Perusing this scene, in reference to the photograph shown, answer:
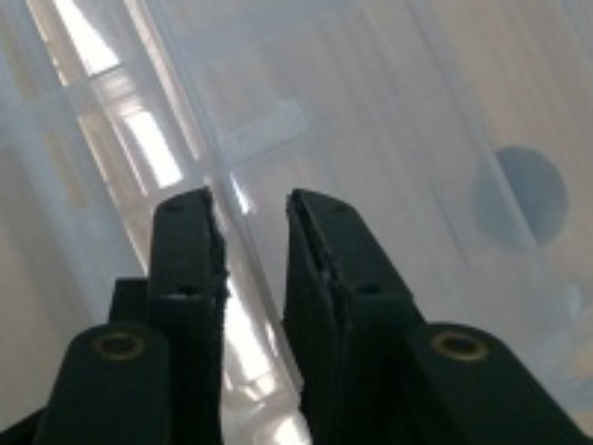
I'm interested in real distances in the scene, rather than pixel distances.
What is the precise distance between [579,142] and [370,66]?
11.7 centimetres

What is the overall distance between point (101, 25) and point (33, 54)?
0.032m

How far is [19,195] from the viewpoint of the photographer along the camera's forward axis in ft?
0.796

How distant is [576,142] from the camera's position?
1.138ft

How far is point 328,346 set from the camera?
3.24 inches

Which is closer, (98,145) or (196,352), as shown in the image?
(196,352)

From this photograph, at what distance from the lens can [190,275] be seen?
81 mm

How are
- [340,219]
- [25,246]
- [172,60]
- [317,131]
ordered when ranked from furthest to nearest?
[317,131] → [172,60] → [25,246] → [340,219]

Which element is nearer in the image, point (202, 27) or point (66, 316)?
point (66, 316)

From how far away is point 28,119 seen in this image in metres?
0.246

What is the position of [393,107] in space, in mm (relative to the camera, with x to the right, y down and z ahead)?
(45, -55, 315)

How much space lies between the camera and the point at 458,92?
32.7 cm

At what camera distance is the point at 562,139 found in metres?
0.344

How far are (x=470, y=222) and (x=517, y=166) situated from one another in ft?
0.127

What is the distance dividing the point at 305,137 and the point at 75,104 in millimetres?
105

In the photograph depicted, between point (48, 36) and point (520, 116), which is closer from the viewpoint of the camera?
point (48, 36)

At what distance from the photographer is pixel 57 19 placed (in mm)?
253

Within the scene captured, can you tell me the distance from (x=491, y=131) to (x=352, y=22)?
0.286ft

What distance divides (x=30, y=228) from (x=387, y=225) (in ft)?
0.528

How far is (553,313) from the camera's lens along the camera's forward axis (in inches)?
13.17

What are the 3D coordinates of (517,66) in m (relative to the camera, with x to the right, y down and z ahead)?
(0.109, -0.079, 0.339)

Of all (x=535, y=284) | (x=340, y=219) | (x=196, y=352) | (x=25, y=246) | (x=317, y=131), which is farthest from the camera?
(x=535, y=284)

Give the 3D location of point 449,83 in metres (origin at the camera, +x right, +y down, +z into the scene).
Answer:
(0.073, -0.068, 0.326)
